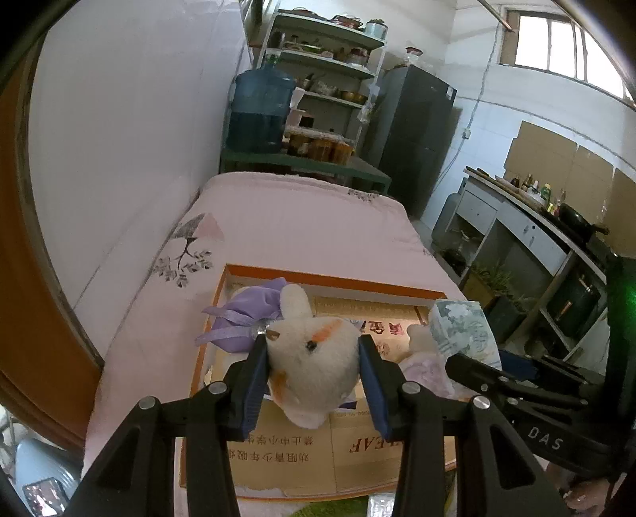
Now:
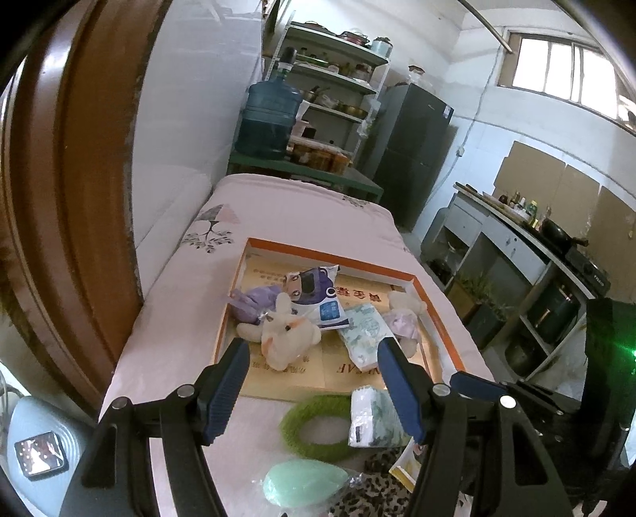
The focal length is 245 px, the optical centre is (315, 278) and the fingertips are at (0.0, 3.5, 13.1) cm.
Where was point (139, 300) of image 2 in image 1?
[96, 364]
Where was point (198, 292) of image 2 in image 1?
[166, 348]
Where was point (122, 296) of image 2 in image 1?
[69, 368]
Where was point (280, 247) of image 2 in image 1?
[269, 274]
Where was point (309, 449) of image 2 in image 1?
out of view
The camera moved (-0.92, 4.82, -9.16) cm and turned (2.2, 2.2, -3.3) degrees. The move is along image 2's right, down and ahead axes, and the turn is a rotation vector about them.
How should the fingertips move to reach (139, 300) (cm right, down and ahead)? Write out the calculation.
Same point in image 1: (96, 364)
Lens distortion: too large to triangulate
Estimated depth ≈ 22.4 cm
Right of the camera ≈ -20.0 cm
Down from the camera ≈ 2.6 cm
From the fingertips = (right, down, depth) − fingertips = (-20.0, 2.6, 22.4) − (0.0, 3.5, 13.1) = (-20.0, -0.9, 9.3) cm
Is that point where the fingertips would close? no
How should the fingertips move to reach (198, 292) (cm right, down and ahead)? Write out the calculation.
Same point in image 1: (166, 348)
Lens distortion: too large to triangulate
Estimated depth ≈ 27.7 cm
Right of the camera ≈ -14.3 cm
Down from the camera ≈ 1.8 cm
From the fingertips = (right, down, depth) − fingertips = (-14.3, 1.8, 27.7) − (0.0, 3.5, 13.1) = (-14.3, -1.7, 14.6) cm
Is that point where the fingertips would close? no
